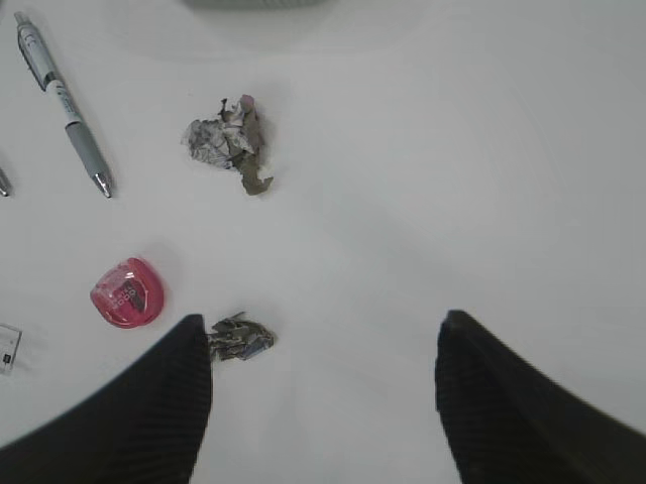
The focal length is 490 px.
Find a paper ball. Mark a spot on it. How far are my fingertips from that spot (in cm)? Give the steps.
Where the fingertips would meet: at (320, 327), depth ~ 12.1 cm
Paper ball: at (239, 338), depth ~ 29.9 cm
Ahead = object depth - fingertip depth = 29.9 - 12.1 = 17.8 cm
Right of the fingertips ~ -5.0 cm
Down from the fingertips ~ 4.4 cm
Distance = sqrt(ahead**2 + right**2 + down**2) = sqrt(17.8**2 + (-5.0)**2 + 4.4**2) = 19.0 cm
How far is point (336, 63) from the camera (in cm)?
32.6
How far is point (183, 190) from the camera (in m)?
0.329
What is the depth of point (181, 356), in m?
0.094
